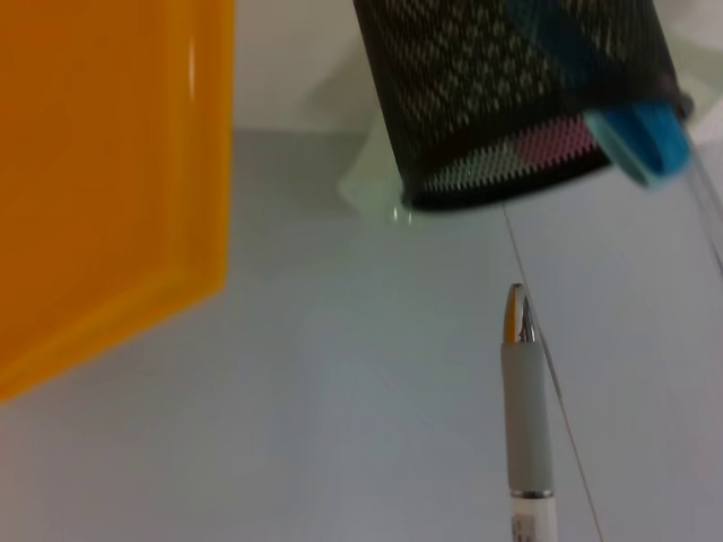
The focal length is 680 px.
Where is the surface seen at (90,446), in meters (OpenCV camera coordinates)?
(-0.117, 0.074, 0.292)

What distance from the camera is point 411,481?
401mm

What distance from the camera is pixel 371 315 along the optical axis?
16.41 inches

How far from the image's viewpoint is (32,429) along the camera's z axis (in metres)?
0.280

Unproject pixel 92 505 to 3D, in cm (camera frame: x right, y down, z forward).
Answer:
(-11.4, 9.6, 28.6)

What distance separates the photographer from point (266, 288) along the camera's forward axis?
372mm

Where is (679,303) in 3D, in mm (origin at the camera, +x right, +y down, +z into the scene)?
(320, 31, 711)

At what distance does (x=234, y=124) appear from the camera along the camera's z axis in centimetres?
37.9

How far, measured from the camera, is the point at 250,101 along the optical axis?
353 mm

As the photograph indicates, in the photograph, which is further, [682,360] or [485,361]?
[682,360]

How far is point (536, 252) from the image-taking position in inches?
21.98

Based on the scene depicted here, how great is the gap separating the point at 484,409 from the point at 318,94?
23.4 cm

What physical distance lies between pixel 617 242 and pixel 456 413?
0.310 m

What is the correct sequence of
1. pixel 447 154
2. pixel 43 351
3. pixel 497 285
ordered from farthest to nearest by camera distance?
pixel 497 285, pixel 43 351, pixel 447 154

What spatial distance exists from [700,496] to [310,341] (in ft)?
1.431

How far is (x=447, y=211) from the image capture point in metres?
0.229

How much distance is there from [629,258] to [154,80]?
0.607 meters

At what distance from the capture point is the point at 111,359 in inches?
12.12

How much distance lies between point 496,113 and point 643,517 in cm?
48.6

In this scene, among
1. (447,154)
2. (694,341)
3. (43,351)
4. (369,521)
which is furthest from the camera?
(694,341)

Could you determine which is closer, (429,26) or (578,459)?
(429,26)

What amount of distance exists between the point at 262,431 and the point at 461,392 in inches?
6.08

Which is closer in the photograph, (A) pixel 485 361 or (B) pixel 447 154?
(B) pixel 447 154
